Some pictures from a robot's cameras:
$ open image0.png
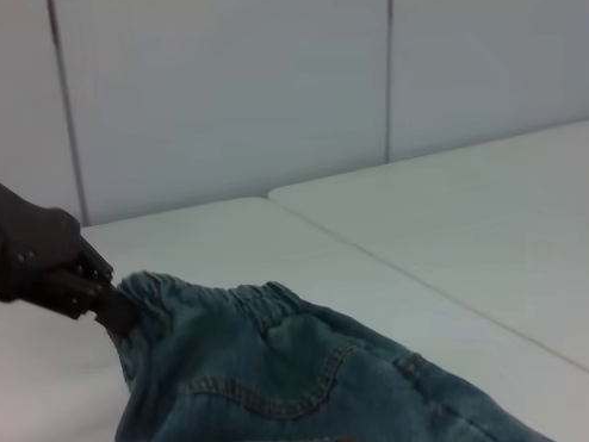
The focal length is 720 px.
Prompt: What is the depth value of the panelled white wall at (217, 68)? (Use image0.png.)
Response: 0.785 metres

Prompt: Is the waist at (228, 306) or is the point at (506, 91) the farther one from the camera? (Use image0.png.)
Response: the point at (506, 91)

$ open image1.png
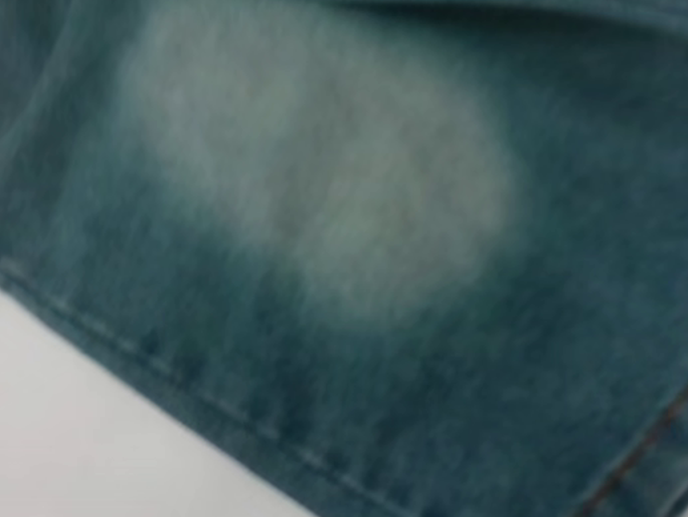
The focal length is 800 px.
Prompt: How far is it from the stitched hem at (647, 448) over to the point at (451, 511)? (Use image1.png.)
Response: 0.062 metres

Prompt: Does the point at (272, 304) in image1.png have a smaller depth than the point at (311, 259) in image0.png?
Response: yes

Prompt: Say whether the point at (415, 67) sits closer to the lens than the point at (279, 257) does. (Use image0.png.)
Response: no

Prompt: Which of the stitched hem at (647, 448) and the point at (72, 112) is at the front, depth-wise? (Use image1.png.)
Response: the stitched hem at (647, 448)

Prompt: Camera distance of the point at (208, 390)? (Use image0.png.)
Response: 0.405 metres

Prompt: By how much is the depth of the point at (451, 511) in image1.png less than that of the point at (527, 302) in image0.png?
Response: 0.311 metres

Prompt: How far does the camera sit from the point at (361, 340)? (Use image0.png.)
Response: 0.447 metres

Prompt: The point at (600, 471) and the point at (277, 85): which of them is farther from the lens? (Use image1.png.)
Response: the point at (277, 85)

